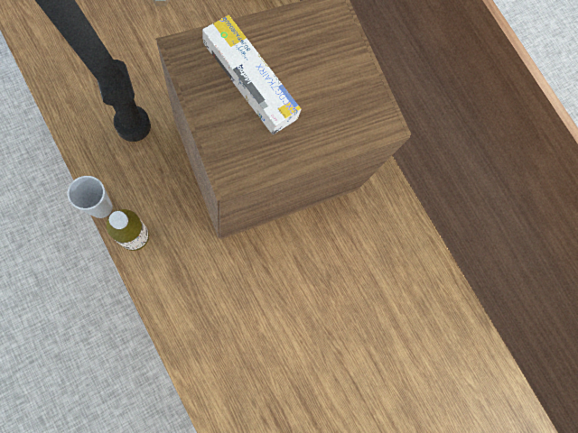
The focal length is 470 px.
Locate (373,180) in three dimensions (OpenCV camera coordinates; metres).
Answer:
(0.195, -0.082, 1.096)

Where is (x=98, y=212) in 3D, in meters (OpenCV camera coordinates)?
(-0.374, -0.008, 0.932)

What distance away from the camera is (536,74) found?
34.97 inches

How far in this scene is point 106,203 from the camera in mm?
926

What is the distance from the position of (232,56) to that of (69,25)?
22.8 centimetres

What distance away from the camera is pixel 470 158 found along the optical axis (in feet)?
3.807

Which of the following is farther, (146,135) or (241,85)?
(146,135)

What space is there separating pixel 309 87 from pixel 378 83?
0.120m

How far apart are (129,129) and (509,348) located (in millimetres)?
1216

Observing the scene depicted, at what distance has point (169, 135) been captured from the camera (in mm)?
1053

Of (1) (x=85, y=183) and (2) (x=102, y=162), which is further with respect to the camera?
(2) (x=102, y=162)

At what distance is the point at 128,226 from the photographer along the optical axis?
2.821 ft

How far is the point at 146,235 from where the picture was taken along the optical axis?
966 millimetres

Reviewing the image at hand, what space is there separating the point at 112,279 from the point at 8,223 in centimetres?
41.0

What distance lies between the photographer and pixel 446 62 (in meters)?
1.081

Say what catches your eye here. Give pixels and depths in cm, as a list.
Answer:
- cup [89, 196]: 97.0 cm
- bottle [127, 229]: 86.1 cm
- box [250, 74]: 72.5 cm

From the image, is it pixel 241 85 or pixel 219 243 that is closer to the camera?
pixel 241 85

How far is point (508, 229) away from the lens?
3.802ft
